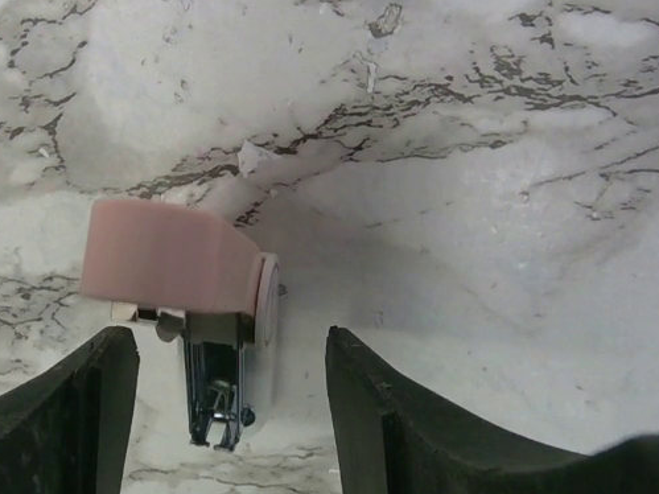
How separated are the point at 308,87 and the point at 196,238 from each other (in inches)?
2.45

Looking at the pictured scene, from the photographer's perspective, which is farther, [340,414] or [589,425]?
[589,425]

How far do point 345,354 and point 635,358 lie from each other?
86 millimetres

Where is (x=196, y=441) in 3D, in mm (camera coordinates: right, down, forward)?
(-38, 55, 156)

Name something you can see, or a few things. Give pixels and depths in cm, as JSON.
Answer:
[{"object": "open silver channel", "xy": [218, 388], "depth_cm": 15.1}]

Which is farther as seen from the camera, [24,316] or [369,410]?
[24,316]

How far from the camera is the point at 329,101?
0.135 metres

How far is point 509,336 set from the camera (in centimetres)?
15.9

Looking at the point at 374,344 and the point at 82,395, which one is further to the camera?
the point at 374,344

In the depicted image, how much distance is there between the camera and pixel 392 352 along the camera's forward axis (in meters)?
0.164

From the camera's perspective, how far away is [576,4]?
125mm

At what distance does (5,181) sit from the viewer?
14.9 centimetres

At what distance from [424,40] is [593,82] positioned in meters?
0.037

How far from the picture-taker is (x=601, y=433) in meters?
0.171

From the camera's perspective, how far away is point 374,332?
16.2cm

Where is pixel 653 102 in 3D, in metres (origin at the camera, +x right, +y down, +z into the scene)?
(0.067, -0.030, 0.132)

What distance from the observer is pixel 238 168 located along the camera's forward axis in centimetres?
14.4

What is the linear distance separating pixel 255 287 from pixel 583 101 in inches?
3.27
